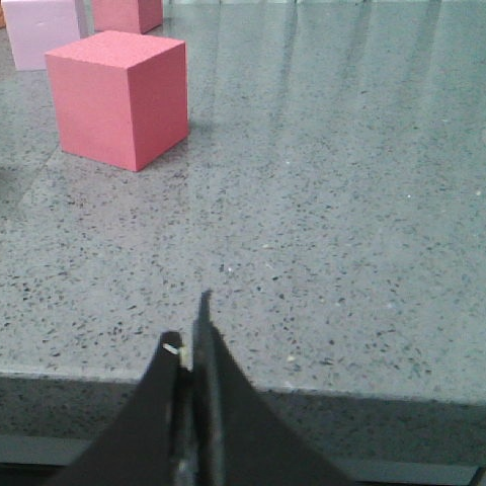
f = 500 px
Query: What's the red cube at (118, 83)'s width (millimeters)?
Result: Maybe 81 millimeters.
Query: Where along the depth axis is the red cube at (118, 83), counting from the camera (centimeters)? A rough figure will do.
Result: 27 centimeters from the camera.
